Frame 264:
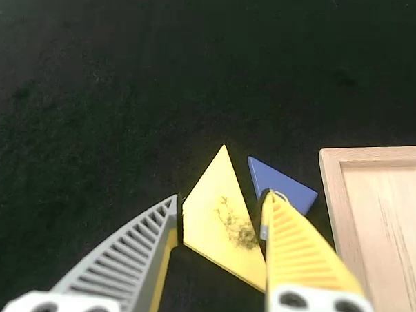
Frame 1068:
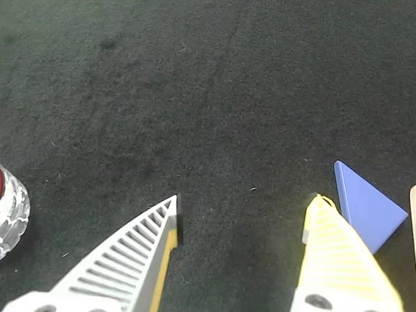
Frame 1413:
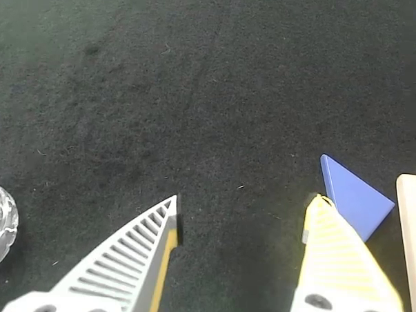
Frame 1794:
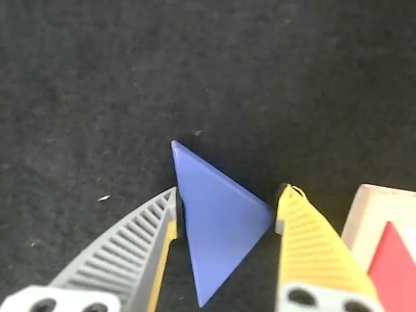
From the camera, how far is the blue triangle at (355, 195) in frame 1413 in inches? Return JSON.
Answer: {"estimate_in": 7.0}
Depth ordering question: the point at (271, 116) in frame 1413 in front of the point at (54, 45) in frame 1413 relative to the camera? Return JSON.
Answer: {"estimate": true}
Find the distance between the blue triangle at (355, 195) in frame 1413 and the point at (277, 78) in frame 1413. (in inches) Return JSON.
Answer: {"estimate_in": 4.3}
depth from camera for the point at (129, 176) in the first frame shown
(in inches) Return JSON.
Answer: {"estimate_in": 8.2}
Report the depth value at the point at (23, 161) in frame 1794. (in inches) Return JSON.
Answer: {"estimate_in": 4.3}
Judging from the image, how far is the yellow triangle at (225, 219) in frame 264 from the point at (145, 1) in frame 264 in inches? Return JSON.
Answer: {"estimate_in": 10.3}
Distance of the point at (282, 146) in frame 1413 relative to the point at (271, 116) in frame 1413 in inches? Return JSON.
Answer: {"estimate_in": 1.0}
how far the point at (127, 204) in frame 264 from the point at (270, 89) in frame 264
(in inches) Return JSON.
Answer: {"estimate_in": 5.3}
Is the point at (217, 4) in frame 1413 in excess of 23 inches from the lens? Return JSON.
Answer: {"estimate": false}
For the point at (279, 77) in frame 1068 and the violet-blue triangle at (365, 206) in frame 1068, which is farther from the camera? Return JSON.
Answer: {"estimate": "point at (279, 77) in frame 1068"}
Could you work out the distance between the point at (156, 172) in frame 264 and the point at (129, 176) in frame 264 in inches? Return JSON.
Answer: {"estimate_in": 0.7}
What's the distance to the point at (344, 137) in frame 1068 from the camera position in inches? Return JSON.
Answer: {"estimate_in": 8.4}
